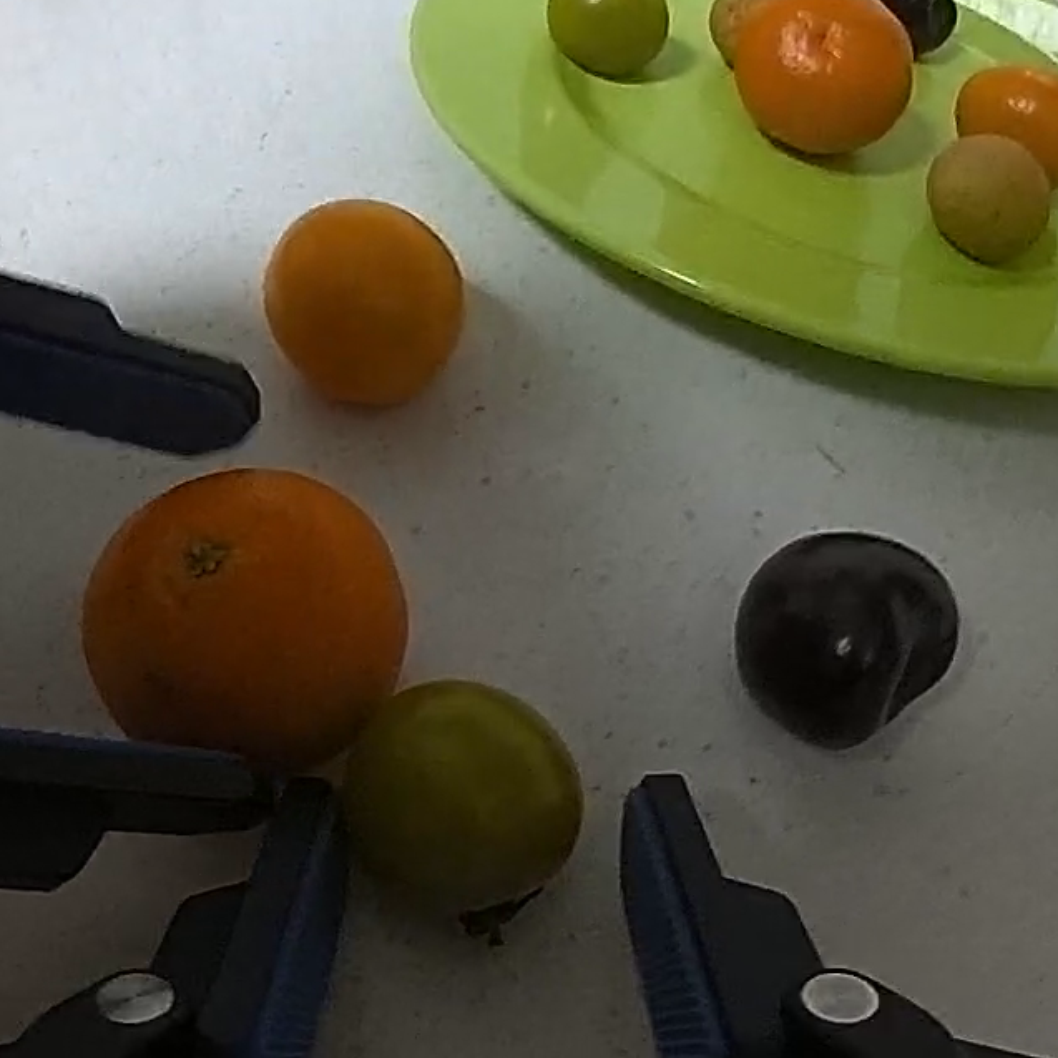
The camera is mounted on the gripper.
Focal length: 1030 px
> Would the lens need a longer focus distance for the green fruit at (x=612, y=20) than for the dark plum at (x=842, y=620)?
(A) yes
(B) no
(A)
> If this image were a map with north pointing up, which of the dark plum or the green fruit at (x=612, y=20) would lie further north?
(A) the green fruit
(B) the dark plum
(A)
> If the dark plum were pushed toward the right edge of the photo, would it get horizontally farther from the green fruit at (x=612, y=20)?
(A) yes
(B) no
(A)
> Which of the green fruit at (x=612, y=20) or the dark plum would come nearer the other if slid leftward in the camera's view?
(A) the dark plum
(B) the green fruit
(A)
> In top-left-origin pixel coordinates, is the y of the dark plum minus the y of the green fruit at (x=612, y=20) positive or negative?
(A) positive
(B) negative
(A)
